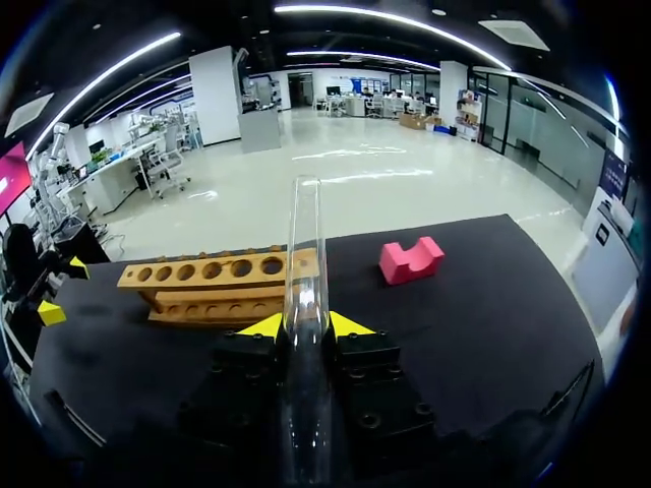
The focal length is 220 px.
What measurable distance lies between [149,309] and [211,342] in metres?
0.127

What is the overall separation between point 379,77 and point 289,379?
7.762m

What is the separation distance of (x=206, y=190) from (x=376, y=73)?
21.294 ft

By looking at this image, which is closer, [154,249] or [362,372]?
[362,372]

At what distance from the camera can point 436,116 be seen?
4774mm

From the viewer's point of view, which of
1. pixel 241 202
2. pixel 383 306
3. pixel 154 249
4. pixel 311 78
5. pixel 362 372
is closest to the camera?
pixel 362 372

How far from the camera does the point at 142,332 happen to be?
7.98 inches

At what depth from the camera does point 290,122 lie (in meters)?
4.988

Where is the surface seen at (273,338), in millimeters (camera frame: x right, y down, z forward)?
(-16, 42, 81)

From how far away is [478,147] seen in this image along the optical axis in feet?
12.659

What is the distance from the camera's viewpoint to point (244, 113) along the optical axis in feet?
10.088

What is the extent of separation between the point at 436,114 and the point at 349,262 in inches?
272.01

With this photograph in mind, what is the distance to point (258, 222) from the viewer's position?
1.818 meters

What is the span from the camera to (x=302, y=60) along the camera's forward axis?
4.841 m

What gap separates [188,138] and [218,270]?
5.419m

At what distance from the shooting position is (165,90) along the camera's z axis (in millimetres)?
3919

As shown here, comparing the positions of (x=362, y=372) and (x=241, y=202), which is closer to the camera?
(x=362, y=372)

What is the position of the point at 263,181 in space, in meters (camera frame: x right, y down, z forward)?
(-0.578, -0.663, 2.471)

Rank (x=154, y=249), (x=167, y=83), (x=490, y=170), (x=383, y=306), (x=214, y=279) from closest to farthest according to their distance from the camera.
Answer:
(x=214, y=279)
(x=383, y=306)
(x=154, y=249)
(x=490, y=170)
(x=167, y=83)

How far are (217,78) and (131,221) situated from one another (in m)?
3.589

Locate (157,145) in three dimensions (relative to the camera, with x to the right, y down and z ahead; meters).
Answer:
(-2.504, -1.471, 2.572)

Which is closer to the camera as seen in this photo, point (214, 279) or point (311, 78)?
point (214, 279)

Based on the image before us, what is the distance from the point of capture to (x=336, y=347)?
0.077 meters
